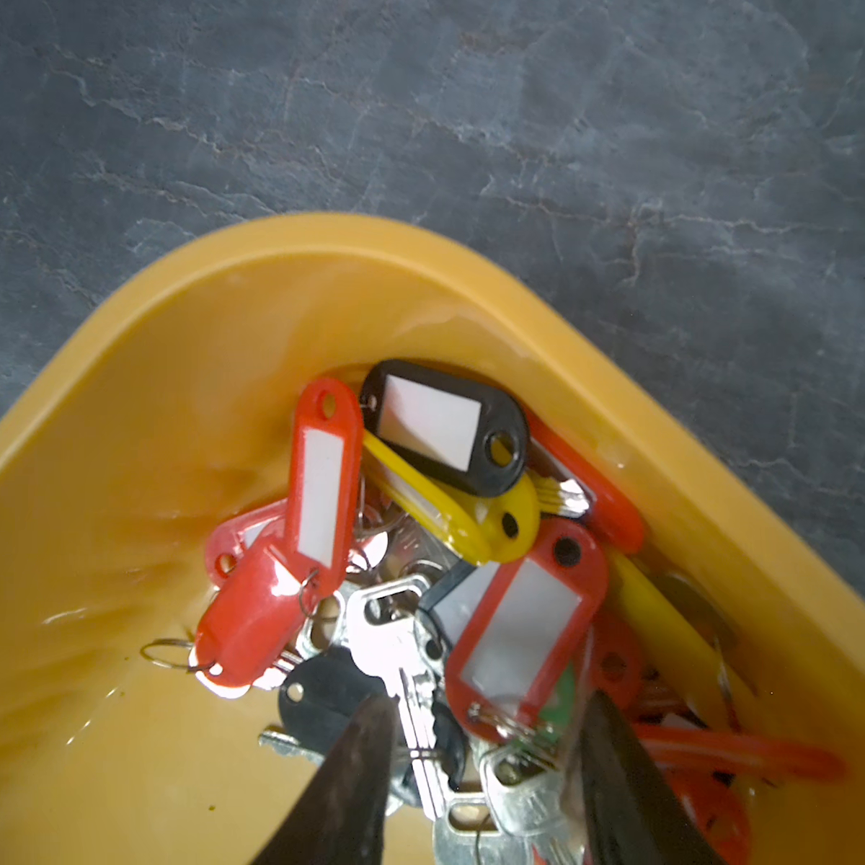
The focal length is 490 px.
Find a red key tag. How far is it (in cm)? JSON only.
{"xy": [521, 638], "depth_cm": 9.9}
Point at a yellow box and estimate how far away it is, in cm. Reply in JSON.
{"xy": [2, 740], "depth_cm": 12.4}
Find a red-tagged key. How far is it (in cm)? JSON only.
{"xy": [612, 517], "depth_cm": 9.6}
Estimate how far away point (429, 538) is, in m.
0.114
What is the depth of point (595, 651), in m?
0.101
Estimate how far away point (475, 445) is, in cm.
10.1
